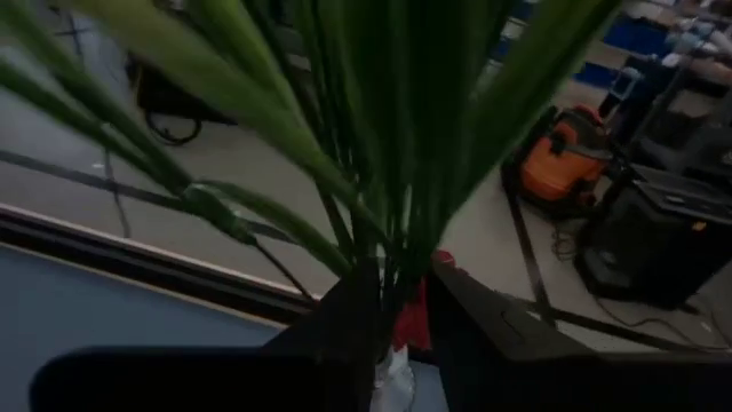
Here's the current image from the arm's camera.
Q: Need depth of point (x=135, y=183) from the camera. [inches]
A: 68.0 in
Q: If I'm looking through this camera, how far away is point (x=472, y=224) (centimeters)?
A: 209.3 cm
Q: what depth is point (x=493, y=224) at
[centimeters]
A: 213.9 cm
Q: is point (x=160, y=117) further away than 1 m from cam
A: yes
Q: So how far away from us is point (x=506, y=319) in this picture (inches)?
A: 2.6 in
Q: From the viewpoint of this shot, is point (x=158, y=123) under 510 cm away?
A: yes
